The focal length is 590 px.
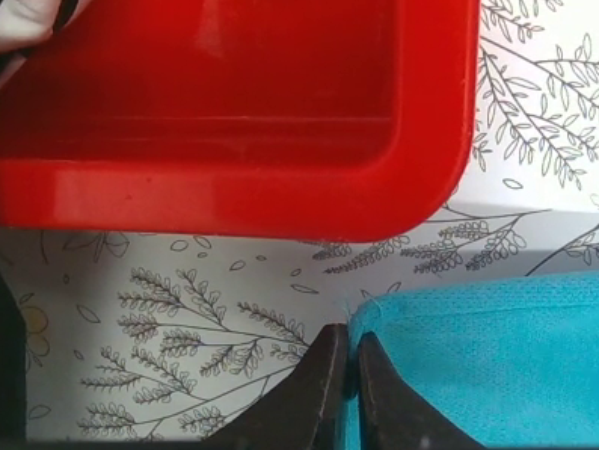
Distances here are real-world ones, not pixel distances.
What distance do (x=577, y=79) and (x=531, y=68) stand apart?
1.3 cm

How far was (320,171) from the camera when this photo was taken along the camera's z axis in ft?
0.350

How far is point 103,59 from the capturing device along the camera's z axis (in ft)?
0.640

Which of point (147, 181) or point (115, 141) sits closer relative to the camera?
point (147, 181)

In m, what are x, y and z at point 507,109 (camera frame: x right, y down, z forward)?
(0.060, -0.033, 0.168)

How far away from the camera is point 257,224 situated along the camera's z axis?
0.112m

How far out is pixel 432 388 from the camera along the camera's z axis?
174mm

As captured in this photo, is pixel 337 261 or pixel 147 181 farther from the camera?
pixel 337 261

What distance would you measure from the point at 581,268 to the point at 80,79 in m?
0.167

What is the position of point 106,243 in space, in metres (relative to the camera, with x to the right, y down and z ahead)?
(-0.067, 0.007, 0.214)

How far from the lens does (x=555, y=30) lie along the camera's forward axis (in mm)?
161

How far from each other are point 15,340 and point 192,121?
3.34 inches

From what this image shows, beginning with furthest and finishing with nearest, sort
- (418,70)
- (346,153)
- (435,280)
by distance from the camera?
(435,280) → (346,153) → (418,70)

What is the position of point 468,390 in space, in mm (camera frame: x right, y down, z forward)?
(51, 50, 172)

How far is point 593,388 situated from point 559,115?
8.0 cm

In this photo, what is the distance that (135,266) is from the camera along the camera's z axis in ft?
0.697

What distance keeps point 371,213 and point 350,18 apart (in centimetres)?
8.8

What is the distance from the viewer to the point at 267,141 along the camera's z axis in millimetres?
164

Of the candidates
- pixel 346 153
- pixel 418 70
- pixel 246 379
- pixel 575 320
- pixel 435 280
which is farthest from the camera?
pixel 246 379

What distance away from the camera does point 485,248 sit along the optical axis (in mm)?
177

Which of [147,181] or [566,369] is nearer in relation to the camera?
[147,181]

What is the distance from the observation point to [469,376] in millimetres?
171

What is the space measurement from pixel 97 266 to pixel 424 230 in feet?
0.382
